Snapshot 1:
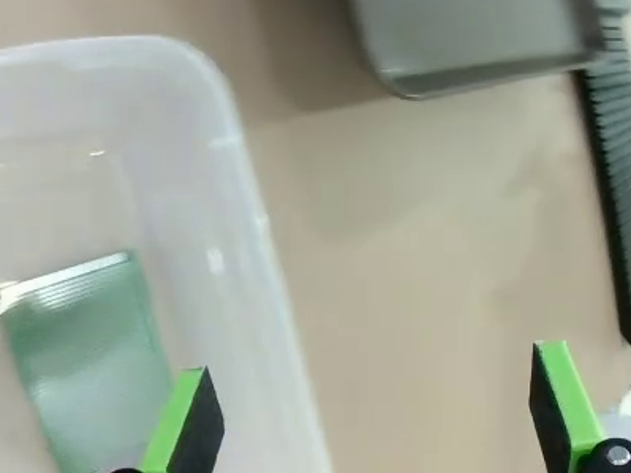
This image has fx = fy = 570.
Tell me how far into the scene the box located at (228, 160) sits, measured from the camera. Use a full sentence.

The photo places the box located at (228, 160) at a depth of 9.7 in.

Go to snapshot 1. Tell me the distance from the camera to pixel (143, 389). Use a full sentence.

The camera is separated from pixel (143, 389) by 12.4 in.

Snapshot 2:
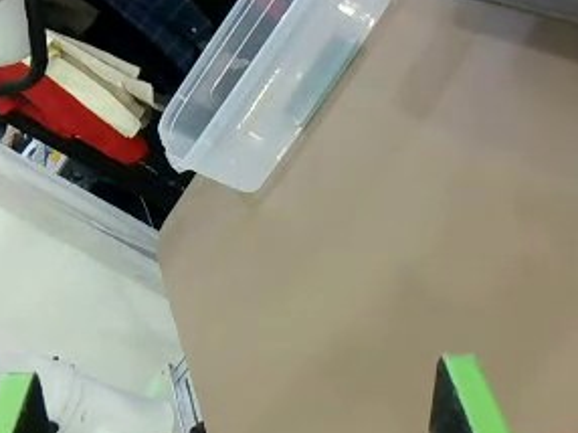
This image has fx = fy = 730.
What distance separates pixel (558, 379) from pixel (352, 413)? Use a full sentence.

The real-world distance between pixel (558, 379) and pixel (352, 413) is approximately 7.0 in.

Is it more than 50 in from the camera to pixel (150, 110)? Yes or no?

Yes.

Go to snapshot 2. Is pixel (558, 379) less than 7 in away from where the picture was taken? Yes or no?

No.

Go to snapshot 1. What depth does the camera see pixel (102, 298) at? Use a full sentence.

The camera is separated from pixel (102, 298) by 12.0 in.

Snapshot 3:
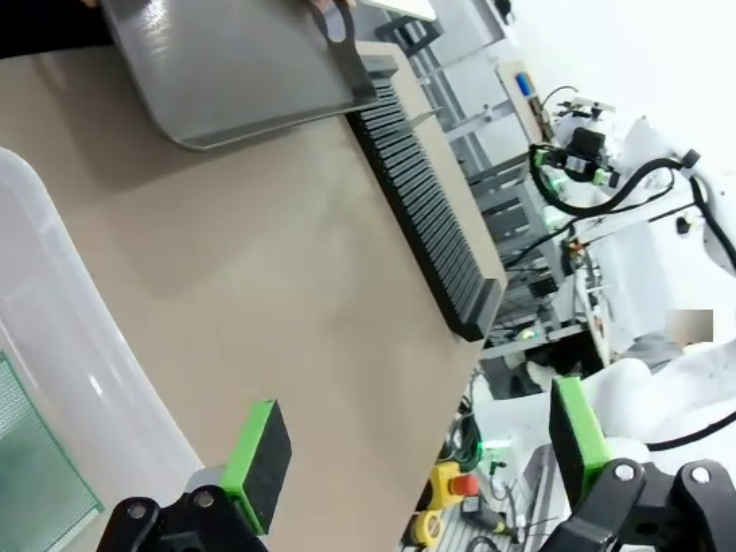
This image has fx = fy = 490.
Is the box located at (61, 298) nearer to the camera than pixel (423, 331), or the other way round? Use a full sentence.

Weighing pixel (423, 331) against the box located at (61, 298) for camera distance, the nearer is the box located at (61, 298).

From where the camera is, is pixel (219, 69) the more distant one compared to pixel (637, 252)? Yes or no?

No.

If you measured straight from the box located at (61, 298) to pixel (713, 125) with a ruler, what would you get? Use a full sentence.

The direct distance between the box located at (61, 298) and pixel (713, 125) works out to 161.1 in.

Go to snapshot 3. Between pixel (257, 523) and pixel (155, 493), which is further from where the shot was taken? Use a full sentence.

Between pixel (257, 523) and pixel (155, 493), the one that lies farther from the camera is pixel (155, 493).

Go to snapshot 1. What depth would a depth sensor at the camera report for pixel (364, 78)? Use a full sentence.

The camera sees pixel (364, 78) at a depth of 17.1 in.

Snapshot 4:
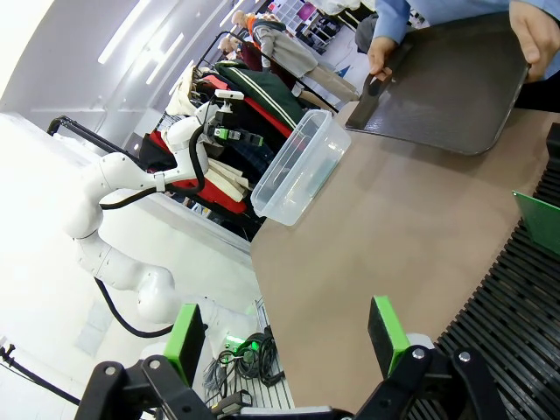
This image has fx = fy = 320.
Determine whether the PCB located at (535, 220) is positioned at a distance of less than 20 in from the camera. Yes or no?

Yes.

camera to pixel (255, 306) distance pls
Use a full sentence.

Seen from the camera, pixel (255, 306) lies at a depth of 44.0 in.

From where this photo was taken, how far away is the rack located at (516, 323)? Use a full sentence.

Seen from the camera, the rack located at (516, 323) lies at a depth of 9.2 in.

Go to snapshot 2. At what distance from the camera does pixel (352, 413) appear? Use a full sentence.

Relative to the camera, pixel (352, 413) sits at a depth of 20.5 in.

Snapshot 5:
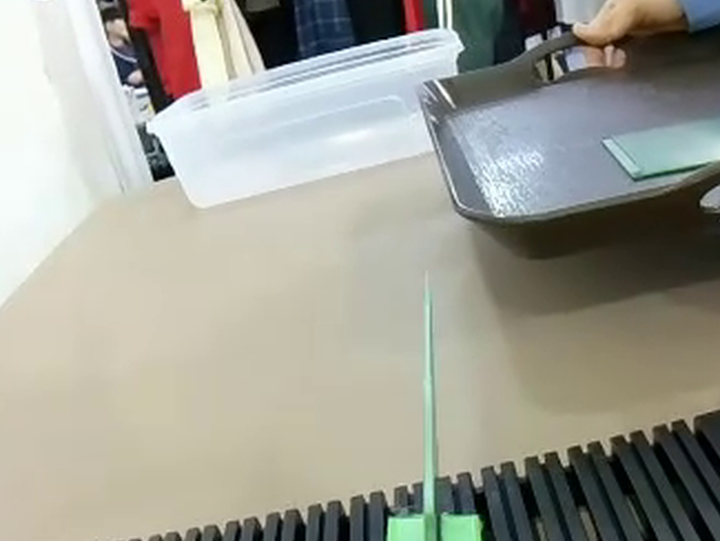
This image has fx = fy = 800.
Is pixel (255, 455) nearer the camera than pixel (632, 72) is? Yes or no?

Yes.

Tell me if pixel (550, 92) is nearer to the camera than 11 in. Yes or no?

No.

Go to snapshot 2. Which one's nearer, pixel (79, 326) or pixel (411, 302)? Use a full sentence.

Of pixel (79, 326) and pixel (411, 302), the one in front from the camera's view is pixel (411, 302).

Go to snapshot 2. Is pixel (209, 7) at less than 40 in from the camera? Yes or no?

No.

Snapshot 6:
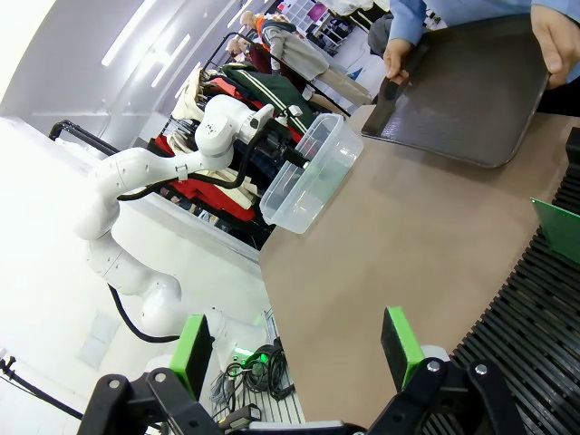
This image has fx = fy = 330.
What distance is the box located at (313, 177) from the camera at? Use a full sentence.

In camera coordinates, the box located at (313, 177) has a depth of 30.6 in.

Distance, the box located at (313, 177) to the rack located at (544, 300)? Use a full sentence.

As the crow flies, the box located at (313, 177) to the rack located at (544, 300) is 23.5 in.

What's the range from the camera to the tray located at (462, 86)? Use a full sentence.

The tray located at (462, 86) is at a depth of 18.6 in.

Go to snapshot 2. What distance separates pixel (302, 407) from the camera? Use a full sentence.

Pixel (302, 407) sits 22.6 in from the camera.

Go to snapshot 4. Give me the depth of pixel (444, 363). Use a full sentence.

Measured from the camera, pixel (444, 363) is 3.6 in away.

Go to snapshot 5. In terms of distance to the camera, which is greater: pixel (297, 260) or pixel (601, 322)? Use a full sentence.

Of pixel (297, 260) and pixel (601, 322), the more distant from the viewpoint is pixel (297, 260).

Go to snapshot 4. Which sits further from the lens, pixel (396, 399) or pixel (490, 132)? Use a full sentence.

Between pixel (490, 132) and pixel (396, 399), the one lying at greater depth is pixel (490, 132).

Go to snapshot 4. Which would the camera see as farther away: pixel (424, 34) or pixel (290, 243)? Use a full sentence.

Between pixel (424, 34) and pixel (290, 243), the more distant from the lens is pixel (290, 243).

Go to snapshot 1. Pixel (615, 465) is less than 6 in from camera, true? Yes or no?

Yes.

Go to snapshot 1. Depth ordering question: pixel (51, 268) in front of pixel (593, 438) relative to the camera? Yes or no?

No.

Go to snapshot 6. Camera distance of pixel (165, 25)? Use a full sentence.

The depth of pixel (165, 25) is 136.6 in.

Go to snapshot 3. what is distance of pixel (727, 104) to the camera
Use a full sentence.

Relative to the camera, pixel (727, 104) sits at a depth of 111.8 in.

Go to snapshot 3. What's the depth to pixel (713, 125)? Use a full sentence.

The z-distance from the camera to pixel (713, 125) is 116.4 in.

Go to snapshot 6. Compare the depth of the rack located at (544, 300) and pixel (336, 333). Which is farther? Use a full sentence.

Depth comparison of the rack located at (544, 300) and pixel (336, 333): the farther is pixel (336, 333).

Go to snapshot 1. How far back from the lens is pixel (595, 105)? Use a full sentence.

Along the camera's viewing axis, pixel (595, 105) is 25.0 in out.

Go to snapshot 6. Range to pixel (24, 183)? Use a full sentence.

The distance from the camera to pixel (24, 183) comes out to 62.7 in.

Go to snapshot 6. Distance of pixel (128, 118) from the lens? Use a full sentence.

From where the picture was taken, pixel (128, 118) is about 181.6 in away.

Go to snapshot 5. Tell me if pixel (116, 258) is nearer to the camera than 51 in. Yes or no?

Yes.

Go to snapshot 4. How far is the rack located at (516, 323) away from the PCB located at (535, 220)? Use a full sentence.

The straight-line distance between the rack located at (516, 323) and the PCB located at (535, 220) is 4.0 in.

